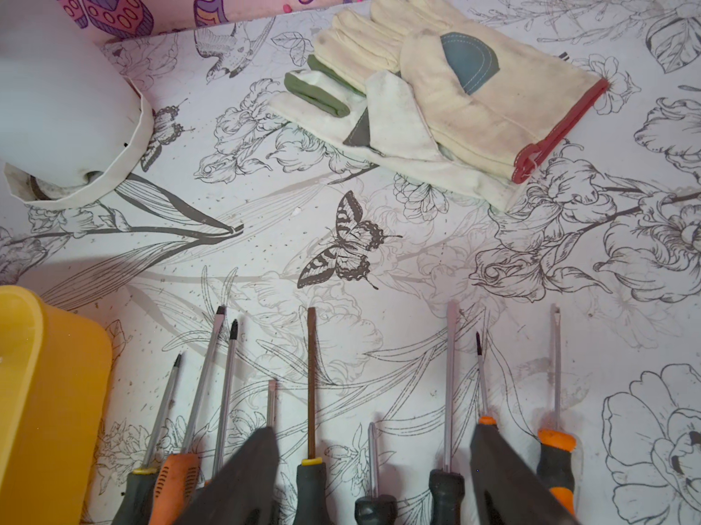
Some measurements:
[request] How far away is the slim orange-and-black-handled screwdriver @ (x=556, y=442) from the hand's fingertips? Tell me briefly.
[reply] 14.3 cm in a straight line.
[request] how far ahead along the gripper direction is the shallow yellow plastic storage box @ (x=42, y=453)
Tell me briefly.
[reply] 6.0 cm from the fingertips.
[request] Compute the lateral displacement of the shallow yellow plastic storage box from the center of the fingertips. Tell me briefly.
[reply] 20.7 cm left, approximately.
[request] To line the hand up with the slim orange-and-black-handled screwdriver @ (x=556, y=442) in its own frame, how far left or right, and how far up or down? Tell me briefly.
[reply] Move the gripper 10.6 cm right and 7.7 cm down.
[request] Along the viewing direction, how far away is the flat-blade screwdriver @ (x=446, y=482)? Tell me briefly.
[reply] The camera is 17.8 cm from the flat-blade screwdriver @ (x=446, y=482).
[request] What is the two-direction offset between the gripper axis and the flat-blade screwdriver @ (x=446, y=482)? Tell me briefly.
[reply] It's 4.1 cm right and 9.3 cm down.
